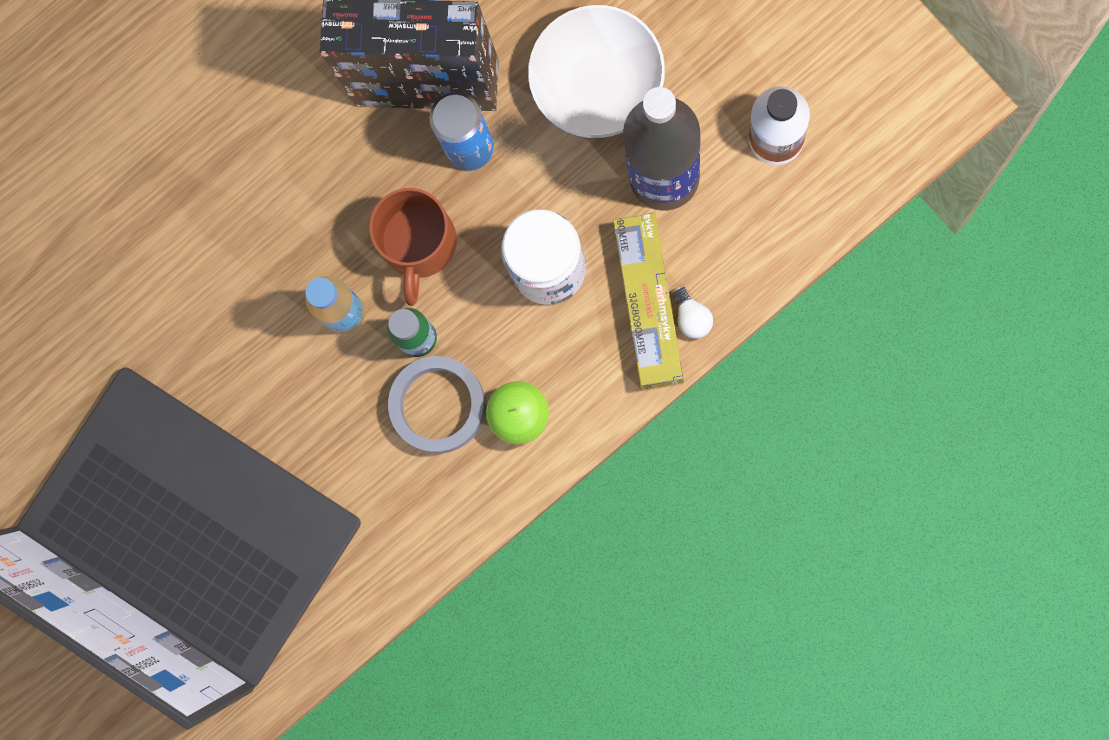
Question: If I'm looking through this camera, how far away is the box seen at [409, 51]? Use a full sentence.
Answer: The scene depth at the box seen at [409, 51] is 1.90 meters.

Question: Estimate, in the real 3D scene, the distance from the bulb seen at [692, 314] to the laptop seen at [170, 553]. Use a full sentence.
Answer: Measured point to point, the bulb seen at [692, 314] and the laptop seen at [170, 553] are 0.61 meters apart.

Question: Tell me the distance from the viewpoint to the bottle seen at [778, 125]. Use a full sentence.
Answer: The photo places the bottle seen at [778, 125] at a depth of 1.95 meters.

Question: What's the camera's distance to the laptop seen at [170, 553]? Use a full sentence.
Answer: The laptop seen at [170, 553] is at a depth of 2.05 meters.

